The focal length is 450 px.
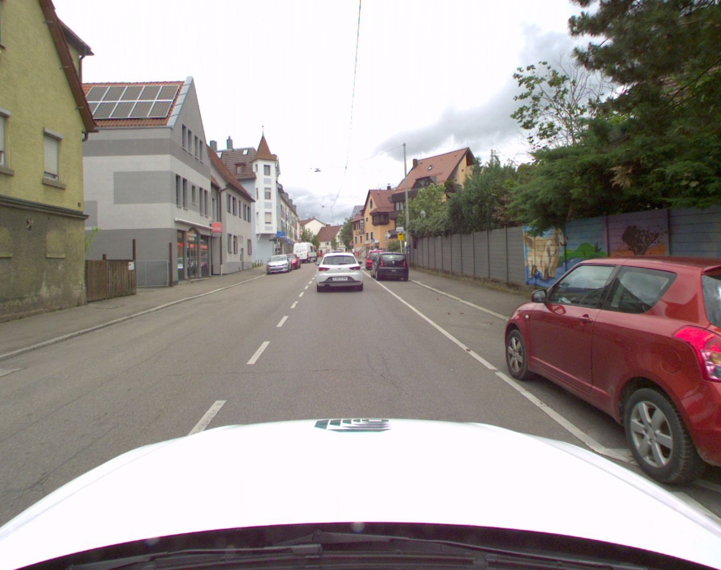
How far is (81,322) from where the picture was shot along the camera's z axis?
1109 centimetres

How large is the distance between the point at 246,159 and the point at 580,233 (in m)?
53.9

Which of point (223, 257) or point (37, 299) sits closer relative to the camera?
point (37, 299)

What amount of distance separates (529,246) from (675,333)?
11.3 meters

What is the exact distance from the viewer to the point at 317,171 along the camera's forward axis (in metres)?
34.0

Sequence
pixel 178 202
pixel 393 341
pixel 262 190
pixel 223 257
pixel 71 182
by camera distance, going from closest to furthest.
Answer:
pixel 393 341 → pixel 71 182 → pixel 178 202 → pixel 223 257 → pixel 262 190

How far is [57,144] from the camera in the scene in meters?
12.9

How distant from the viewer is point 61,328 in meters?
10.2

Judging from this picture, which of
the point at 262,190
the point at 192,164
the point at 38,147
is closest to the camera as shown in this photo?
the point at 38,147

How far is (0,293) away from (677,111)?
14220 millimetres

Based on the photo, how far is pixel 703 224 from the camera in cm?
747

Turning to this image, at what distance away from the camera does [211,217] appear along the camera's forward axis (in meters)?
29.7

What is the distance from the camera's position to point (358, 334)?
27.4ft

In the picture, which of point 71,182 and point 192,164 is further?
point 192,164

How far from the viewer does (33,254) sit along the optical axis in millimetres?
11797

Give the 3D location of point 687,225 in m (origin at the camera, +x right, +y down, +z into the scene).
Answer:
(5.52, -1.02, 7.80)

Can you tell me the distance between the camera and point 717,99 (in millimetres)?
5727

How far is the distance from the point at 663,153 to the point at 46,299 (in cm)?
1460

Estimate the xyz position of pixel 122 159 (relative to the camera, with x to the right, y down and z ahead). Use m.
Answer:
(-12.10, -6.29, 22.09)

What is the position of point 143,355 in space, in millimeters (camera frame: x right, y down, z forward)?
(-3447, 1079, 7160)

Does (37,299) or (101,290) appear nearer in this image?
(37,299)

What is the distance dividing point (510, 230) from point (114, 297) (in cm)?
1436

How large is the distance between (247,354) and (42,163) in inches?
391
